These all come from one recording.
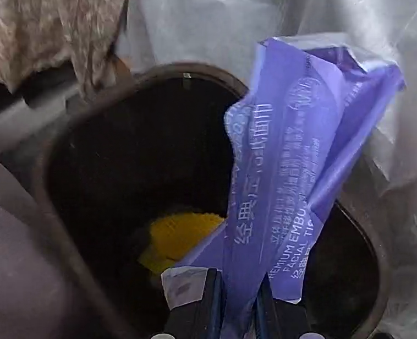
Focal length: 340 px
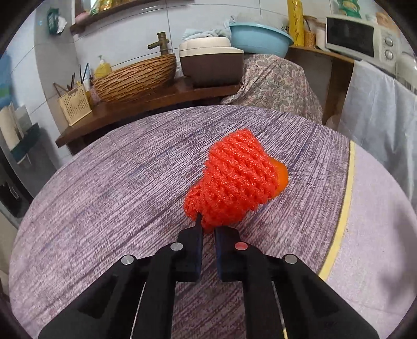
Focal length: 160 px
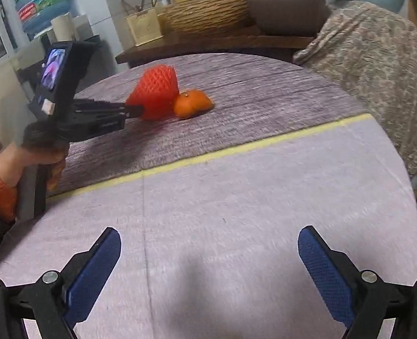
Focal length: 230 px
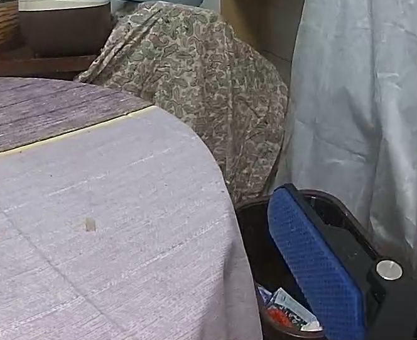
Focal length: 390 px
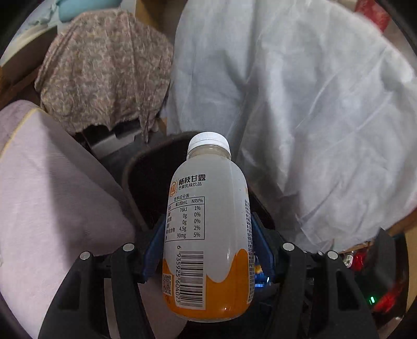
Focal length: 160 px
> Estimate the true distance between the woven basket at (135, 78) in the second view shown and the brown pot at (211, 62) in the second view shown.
0.262 metres
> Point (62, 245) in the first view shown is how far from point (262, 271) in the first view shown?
0.178 metres
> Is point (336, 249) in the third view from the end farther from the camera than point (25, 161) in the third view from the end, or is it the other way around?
point (25, 161) in the third view from the end
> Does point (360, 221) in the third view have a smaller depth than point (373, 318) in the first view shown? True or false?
true
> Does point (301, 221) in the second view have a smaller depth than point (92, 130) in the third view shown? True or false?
true
